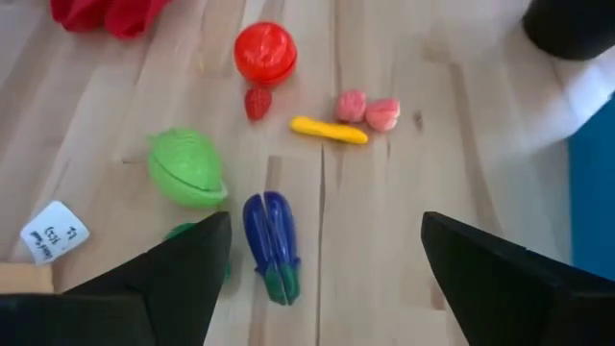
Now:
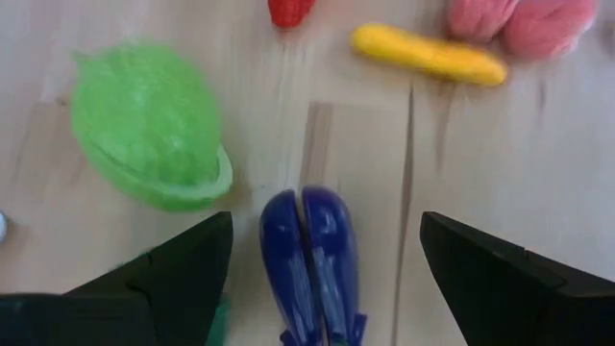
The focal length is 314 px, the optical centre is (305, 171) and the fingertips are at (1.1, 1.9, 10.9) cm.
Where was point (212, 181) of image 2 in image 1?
[218, 191]
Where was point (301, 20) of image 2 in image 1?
[263, 116]
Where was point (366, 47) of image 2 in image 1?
[296, 128]
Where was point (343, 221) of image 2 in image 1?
[286, 209]
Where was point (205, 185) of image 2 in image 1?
[215, 193]
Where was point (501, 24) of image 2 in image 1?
[361, 115]
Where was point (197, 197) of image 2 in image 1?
[212, 197]
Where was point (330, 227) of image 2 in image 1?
[278, 209]
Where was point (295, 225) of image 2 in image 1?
[261, 209]
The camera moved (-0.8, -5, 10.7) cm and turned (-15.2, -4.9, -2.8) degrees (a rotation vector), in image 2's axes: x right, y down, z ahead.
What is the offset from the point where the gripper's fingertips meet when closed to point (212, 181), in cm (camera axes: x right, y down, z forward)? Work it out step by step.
In image 1: (218, 191)
Lens distortion: small
Without the rotation = (218, 191) rotated by (15.2, 4.9, 2.8) degrees = (246, 104)
Parallax in y = 104 - 181 = -77 px
Pixels from centre = 104 - 171 = -67 px
Depth = (focal length * move down - pixels from centre * move ahead) / parallax = (314 * (-5) - (-67) * 10.7) / (-77) = (-1570 - (-716.9)) / (-77) = -853.1 / (-77) = 11.1 cm
Right of the camera = (x - centre x) * depth / focal length = (212 - 305) * 11.1 / 314 = -3.3 cm
Down from the camera = (y - centre y) * depth / focal length = (181 - 171) * 11.1 / 314 = 0.4 cm
From the fingertips = (right, down, depth) - fingertips = (-3.3, 0.4, 11.1) - (1.1, 1.9, 10.9) = (-4.4, -1.5, 0.2) cm
Between the fingers? maybe
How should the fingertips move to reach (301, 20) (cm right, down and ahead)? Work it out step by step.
In image 1: (263, 116)
Lens distortion: small
Without the rotation = (263, 116) rotated by (15.2, 4.9, 2.8) degrees = (293, 23)
Parallax in x = 293 - 301 = -8 px, too small to triangulate
Depth by eye ≈ 13.8 cm
Right of the camera = (x - centre x) * depth / focal length = (301 - 305) * 13.8 / 314 = -0.2 cm
Down from the camera = (y - centre y) * depth / focal length = (20 - 171) * 13.8 / 314 = -6.6 cm
From the fingertips = (right, down, depth) - fingertips = (-0.2, -6.6, 13.8) - (1.1, 1.9, 10.9) = (-1.3, -8.5, 2.9) cm
Between the fingers? no
